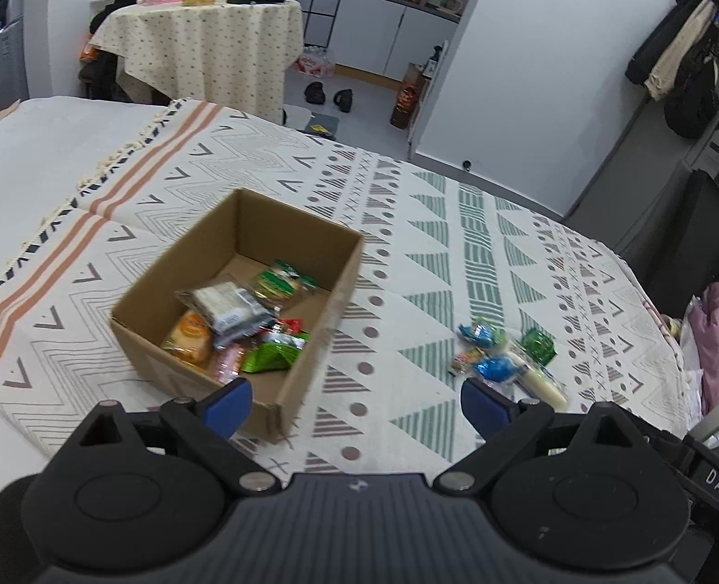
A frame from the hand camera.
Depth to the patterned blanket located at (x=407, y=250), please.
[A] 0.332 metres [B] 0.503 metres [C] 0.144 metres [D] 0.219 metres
B
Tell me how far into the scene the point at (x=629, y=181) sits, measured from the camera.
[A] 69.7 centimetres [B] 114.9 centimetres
B
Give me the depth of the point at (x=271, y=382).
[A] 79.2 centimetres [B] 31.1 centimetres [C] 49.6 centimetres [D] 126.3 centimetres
B
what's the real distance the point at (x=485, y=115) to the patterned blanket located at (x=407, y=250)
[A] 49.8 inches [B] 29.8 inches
A
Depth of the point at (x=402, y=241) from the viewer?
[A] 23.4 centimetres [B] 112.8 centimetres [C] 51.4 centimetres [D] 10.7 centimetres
C
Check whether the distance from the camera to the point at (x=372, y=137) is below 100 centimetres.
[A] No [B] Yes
A
